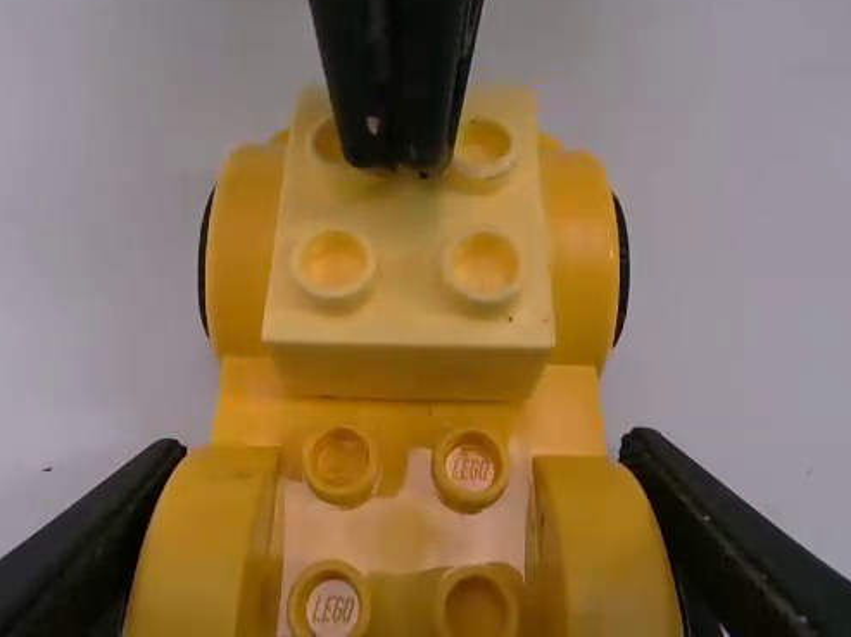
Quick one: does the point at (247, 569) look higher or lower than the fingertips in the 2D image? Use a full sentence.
In the 2D image, the point at (247, 569) appears lower than the fingertips.
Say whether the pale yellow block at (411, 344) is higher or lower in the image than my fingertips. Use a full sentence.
The pale yellow block at (411, 344) is higher in the image.
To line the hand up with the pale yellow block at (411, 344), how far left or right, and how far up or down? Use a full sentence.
Along its own axes, the gripper should go toward the pale yellow block at (411, 344) by 0 in right and 1 in up.
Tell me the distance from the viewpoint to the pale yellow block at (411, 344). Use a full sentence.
Along the camera's viewing axis, the pale yellow block at (411, 344) is 3 in out.
